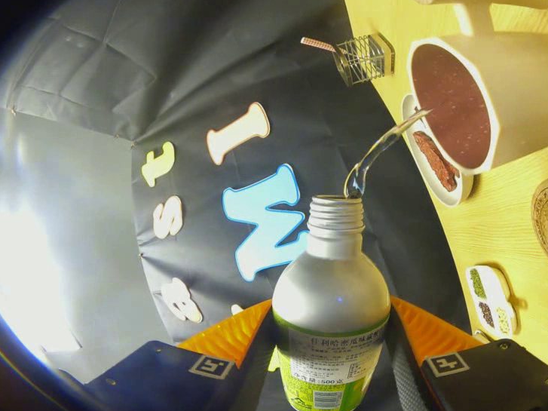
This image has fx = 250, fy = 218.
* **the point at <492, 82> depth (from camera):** 5.4 centimeters.
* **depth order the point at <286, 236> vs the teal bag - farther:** No teal bag visible.
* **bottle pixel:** <330, 313>
